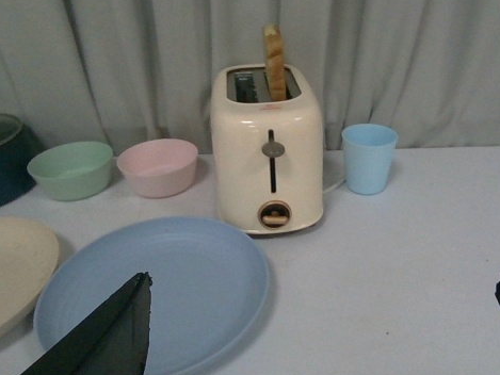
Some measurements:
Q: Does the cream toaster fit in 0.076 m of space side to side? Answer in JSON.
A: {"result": false}
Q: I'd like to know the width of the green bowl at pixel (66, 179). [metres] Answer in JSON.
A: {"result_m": 0.112}
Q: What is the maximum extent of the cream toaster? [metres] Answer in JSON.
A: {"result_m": 0.196}
